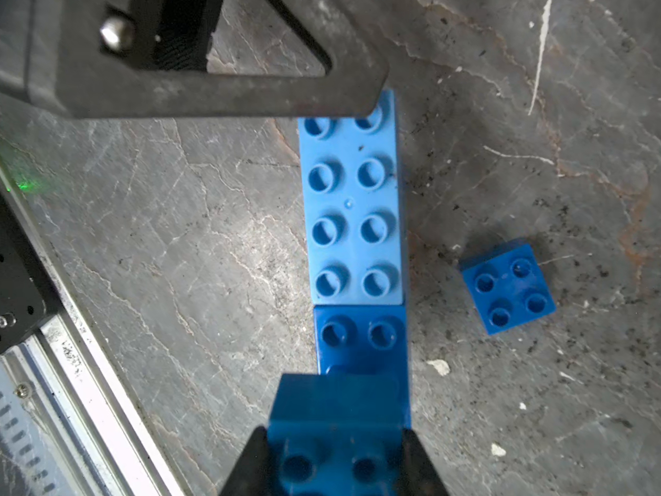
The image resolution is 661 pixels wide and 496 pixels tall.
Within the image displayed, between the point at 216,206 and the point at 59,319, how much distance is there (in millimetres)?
152

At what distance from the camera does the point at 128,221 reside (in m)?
0.23

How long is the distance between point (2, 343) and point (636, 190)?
0.40 meters

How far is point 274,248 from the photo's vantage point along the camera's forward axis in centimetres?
20.8

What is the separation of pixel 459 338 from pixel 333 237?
111 mm

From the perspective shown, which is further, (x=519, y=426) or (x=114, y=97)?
(x=519, y=426)

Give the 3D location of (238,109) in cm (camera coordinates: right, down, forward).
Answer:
(-2.4, -3.4, 9.4)

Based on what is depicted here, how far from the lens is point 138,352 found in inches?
9.64

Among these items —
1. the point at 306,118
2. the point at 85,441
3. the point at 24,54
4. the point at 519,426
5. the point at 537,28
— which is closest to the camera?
the point at 24,54

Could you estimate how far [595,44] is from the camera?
154mm

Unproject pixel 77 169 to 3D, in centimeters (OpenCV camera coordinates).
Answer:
(-16.7, -4.8, 23.8)

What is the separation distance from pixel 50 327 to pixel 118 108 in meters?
0.25

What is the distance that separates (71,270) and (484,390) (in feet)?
0.90

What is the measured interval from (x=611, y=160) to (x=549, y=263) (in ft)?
0.17

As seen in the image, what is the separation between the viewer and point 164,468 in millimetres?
252

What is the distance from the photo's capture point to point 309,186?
0.369ft

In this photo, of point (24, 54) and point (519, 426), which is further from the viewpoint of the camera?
point (519, 426)

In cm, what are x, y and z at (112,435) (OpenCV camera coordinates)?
(-15.7, 12.6, 26.1)

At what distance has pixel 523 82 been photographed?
0.534 ft

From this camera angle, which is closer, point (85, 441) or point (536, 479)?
point (536, 479)

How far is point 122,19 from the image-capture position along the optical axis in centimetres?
8.2

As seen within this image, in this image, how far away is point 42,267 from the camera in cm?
25.8

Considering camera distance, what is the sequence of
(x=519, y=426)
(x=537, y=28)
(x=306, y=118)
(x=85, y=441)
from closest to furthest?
(x=306, y=118) < (x=537, y=28) < (x=519, y=426) < (x=85, y=441)
